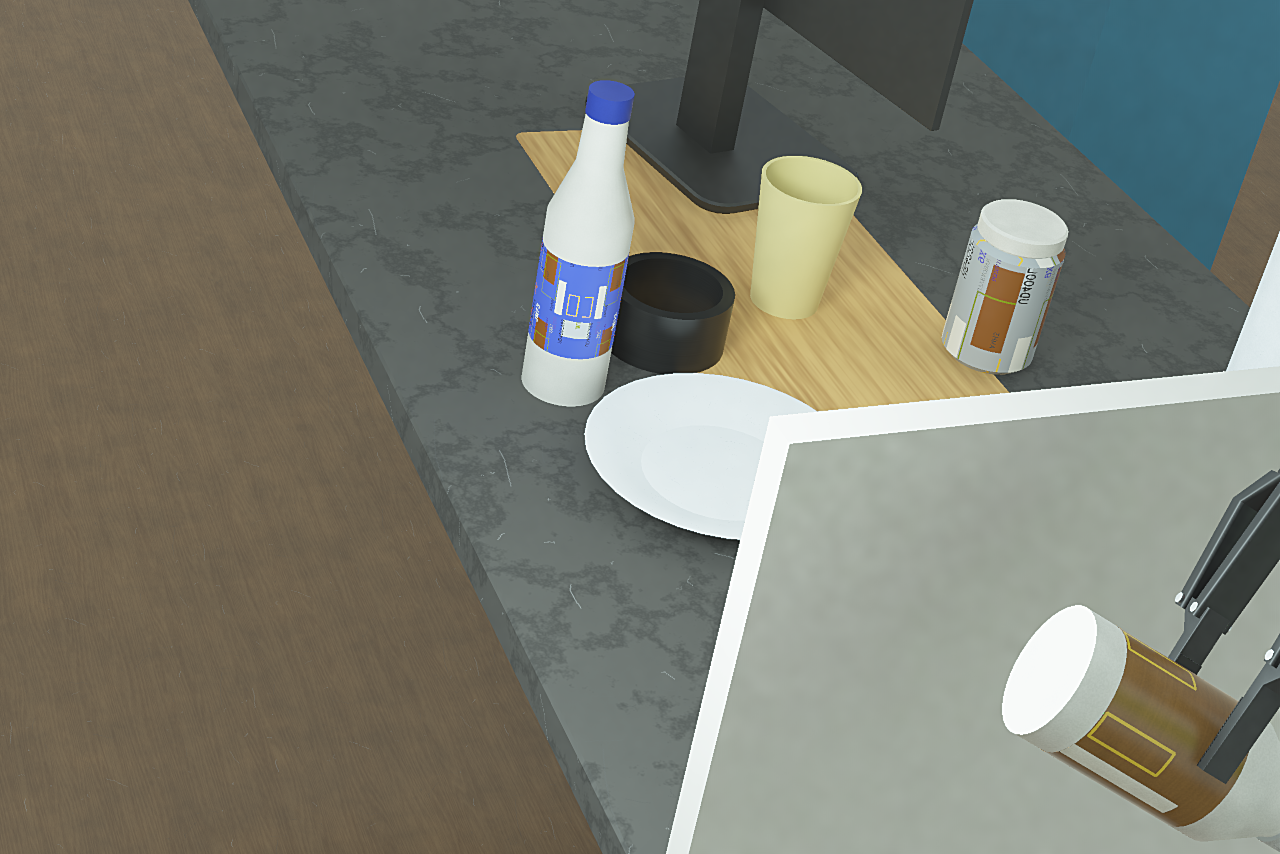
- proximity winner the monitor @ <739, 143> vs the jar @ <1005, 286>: the jar
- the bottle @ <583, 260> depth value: 139 centimeters
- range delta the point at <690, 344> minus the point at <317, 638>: -88 centimeters
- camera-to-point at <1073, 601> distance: 101 centimeters
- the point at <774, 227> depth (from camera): 156 centimeters
